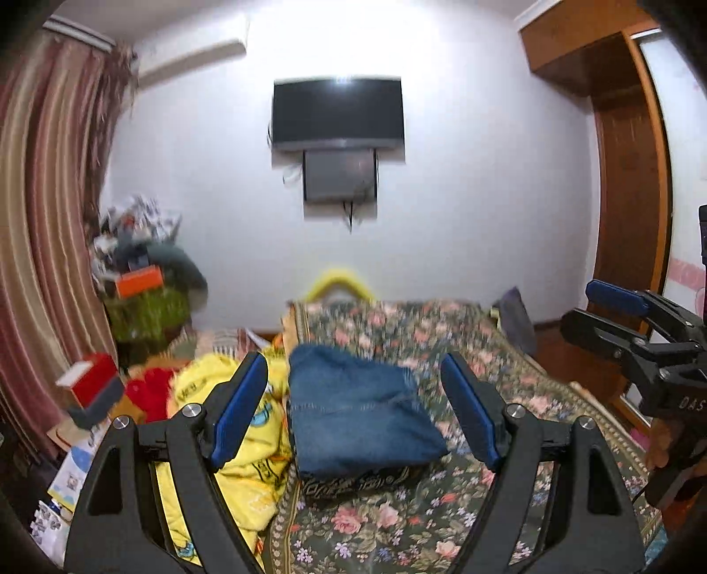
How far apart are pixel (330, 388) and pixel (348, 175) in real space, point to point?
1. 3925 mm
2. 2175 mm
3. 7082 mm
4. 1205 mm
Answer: 4.
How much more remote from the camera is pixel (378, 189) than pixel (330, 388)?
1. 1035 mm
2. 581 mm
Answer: 1.
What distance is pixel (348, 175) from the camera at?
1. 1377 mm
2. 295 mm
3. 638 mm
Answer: 1.
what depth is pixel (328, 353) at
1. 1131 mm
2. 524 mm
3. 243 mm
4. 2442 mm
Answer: 2.
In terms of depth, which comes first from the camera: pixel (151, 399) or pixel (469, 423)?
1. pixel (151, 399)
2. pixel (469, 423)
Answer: 2.
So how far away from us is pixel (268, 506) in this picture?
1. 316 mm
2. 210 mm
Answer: 1.
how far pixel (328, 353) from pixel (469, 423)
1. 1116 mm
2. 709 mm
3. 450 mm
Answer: 3.
